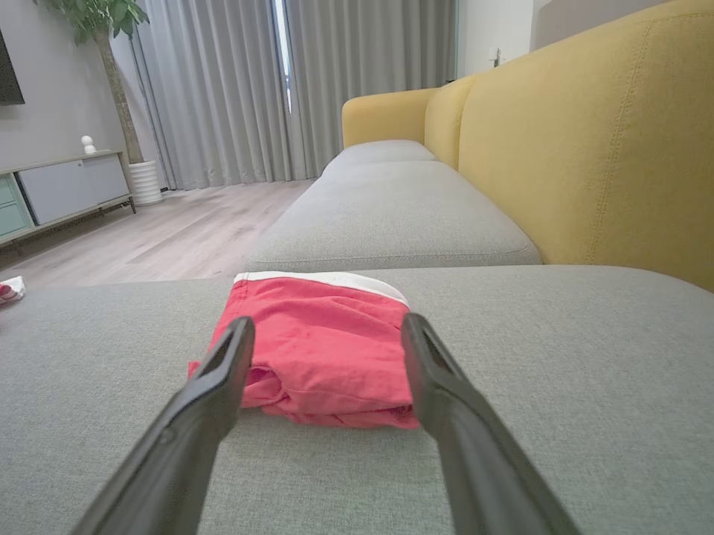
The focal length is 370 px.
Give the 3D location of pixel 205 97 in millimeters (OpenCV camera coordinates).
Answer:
(-1478, -1658, 3563)

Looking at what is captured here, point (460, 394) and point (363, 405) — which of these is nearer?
point (460, 394)

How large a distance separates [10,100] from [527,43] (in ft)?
9.574

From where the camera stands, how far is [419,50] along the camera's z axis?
11.060 feet

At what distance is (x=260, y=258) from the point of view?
2.264ft

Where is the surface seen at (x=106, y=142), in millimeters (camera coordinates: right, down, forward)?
(-2148, -1084, 3016)

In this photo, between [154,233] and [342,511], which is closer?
[342,511]

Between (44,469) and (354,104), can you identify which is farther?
(354,104)

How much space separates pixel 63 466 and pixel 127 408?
5.2 centimetres

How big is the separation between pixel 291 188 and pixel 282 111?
847mm

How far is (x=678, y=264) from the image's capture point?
0.570m

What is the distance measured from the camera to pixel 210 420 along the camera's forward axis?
7.3 centimetres

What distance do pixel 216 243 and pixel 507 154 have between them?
4.991 feet

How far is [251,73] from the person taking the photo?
11.417ft

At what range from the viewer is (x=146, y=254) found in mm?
1869

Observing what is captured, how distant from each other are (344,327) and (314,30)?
12.315 feet

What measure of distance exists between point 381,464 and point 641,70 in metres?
0.597

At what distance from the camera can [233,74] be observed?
3485 mm

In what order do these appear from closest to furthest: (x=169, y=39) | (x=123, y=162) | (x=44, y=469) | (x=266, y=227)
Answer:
(x=44, y=469) < (x=266, y=227) < (x=123, y=162) < (x=169, y=39)

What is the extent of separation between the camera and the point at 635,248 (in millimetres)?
573

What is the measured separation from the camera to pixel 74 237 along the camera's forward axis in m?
2.324

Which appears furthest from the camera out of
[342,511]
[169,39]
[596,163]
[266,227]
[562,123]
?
[169,39]

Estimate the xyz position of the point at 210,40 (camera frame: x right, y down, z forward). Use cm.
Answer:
(-135.0, -209.7, 339.3)
